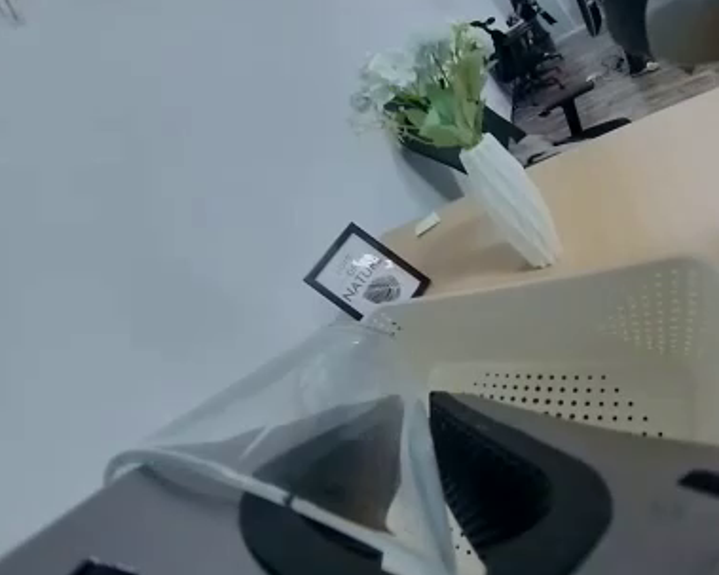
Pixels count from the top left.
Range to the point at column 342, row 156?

1.00 m

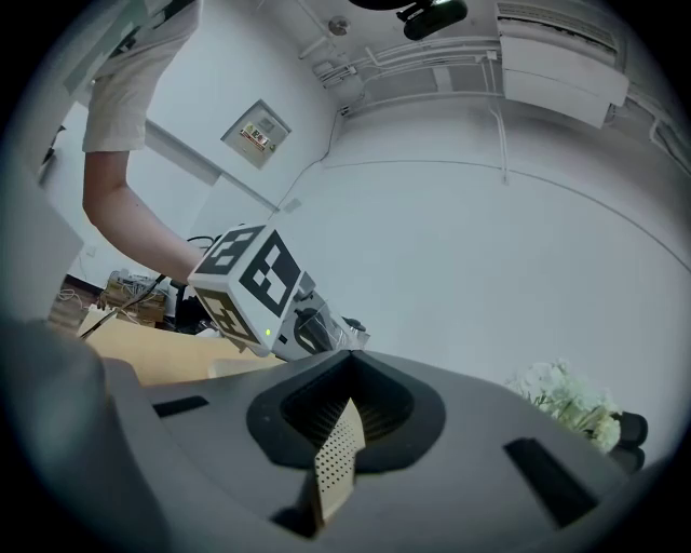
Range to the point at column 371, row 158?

1.27 m

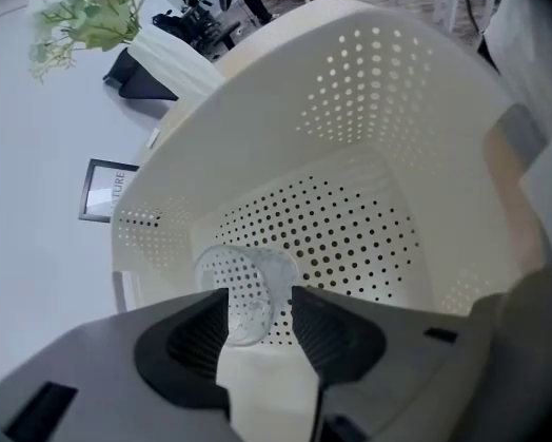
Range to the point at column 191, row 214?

0.26 m

